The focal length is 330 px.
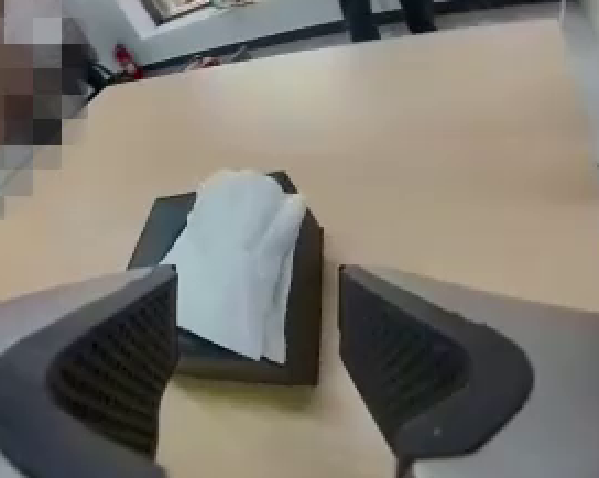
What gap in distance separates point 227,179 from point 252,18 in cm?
235.2

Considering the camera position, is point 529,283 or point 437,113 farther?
point 437,113

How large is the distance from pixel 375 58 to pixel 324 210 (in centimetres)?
21.5

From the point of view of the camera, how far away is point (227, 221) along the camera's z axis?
0.625ft

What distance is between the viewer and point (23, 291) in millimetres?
380

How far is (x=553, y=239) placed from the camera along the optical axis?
0.20m

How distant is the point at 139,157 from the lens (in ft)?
1.49

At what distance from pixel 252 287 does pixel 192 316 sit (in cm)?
3.3

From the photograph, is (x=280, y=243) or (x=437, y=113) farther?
(x=437, y=113)

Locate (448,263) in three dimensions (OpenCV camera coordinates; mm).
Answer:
(95, 19, 218)

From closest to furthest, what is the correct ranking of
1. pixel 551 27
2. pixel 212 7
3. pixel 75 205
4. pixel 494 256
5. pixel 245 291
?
1. pixel 245 291
2. pixel 494 256
3. pixel 551 27
4. pixel 75 205
5. pixel 212 7

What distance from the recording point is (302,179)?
0.30m

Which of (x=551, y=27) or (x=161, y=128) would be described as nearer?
(x=551, y=27)

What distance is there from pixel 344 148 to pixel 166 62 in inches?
127.71

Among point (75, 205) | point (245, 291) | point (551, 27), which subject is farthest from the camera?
point (75, 205)

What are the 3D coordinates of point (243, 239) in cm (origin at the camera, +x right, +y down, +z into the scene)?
(-3.0, 0.1, 18.6)

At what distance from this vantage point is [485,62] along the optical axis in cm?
28.1

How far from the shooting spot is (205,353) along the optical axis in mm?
175

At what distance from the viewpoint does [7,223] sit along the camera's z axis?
528mm

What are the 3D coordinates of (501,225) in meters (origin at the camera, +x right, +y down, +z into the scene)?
(0.133, -0.001, 0.214)

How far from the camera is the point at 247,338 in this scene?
164mm

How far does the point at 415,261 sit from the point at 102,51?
13.703 feet

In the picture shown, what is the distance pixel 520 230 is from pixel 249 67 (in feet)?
1.43
